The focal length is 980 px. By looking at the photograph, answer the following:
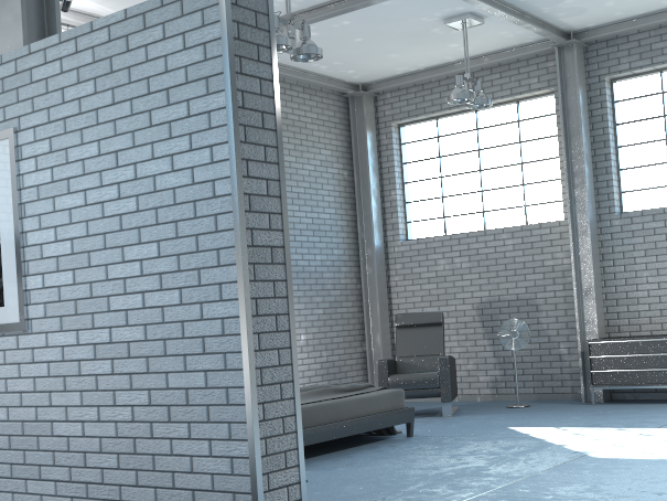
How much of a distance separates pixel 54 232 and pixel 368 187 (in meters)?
7.70

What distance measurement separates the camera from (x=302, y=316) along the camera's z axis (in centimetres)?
1136

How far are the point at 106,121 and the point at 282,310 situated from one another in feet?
4.02

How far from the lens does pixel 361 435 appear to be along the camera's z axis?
8868mm

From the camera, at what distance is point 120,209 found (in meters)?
4.44

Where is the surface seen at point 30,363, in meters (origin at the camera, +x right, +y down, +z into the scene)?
(-1.50, 0.56, 4.83)

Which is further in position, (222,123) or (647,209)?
(647,209)

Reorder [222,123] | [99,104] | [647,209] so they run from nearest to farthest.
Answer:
1. [222,123]
2. [99,104]
3. [647,209]

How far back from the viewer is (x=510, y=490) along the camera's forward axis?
5.58 meters

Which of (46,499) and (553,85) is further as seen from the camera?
(553,85)

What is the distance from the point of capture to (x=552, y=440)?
7576 mm

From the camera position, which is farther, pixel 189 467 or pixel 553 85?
pixel 553 85

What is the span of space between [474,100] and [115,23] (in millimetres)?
5946

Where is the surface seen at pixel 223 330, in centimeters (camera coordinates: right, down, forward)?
(-46, 33, 404)

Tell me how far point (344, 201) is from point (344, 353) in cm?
190

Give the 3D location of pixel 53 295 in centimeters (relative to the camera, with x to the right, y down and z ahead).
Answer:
(-135, 22, 473)

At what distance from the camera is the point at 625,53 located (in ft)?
34.6

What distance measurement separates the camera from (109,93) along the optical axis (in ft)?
14.7

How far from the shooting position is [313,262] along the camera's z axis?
1163cm

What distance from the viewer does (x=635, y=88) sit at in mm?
10674

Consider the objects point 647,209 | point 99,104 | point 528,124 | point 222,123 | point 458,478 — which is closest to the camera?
point 222,123

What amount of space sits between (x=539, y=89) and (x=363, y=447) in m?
5.11

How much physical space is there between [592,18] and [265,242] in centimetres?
718
